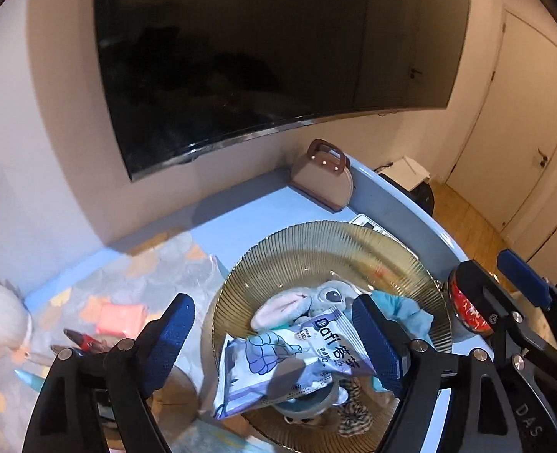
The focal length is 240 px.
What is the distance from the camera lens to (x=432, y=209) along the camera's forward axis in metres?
1.234

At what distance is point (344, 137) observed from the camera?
55.6 centimetres

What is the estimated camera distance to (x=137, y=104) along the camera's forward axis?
0.150m

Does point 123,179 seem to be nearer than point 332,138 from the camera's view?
Yes

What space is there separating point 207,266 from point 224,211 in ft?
0.375

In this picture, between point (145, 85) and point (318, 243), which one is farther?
point (318, 243)

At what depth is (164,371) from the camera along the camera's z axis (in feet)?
0.238

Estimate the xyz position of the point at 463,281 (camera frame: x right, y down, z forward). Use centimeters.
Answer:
(23.7, 6.8, 22.8)

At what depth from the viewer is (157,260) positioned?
1.033 ft

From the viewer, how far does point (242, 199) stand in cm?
41.6

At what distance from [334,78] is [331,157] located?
0.140m

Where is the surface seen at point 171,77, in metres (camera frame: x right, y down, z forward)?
(-0.087, -0.125, 0.153)

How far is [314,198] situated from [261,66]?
0.898ft

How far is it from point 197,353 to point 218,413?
11.3cm

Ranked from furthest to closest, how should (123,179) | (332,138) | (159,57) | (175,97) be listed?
(332,138)
(123,179)
(175,97)
(159,57)

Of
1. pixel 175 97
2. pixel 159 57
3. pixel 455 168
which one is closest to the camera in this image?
pixel 159 57

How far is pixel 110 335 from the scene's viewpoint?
210mm

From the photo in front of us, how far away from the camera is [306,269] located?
1.055 feet

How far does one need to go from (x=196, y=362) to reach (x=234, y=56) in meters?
0.320

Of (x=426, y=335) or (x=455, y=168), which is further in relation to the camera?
(x=455, y=168)

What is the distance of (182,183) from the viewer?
0.359 meters

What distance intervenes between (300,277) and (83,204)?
12.97 inches

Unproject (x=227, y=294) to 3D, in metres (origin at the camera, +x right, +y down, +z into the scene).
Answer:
(-0.051, 0.069, 0.227)
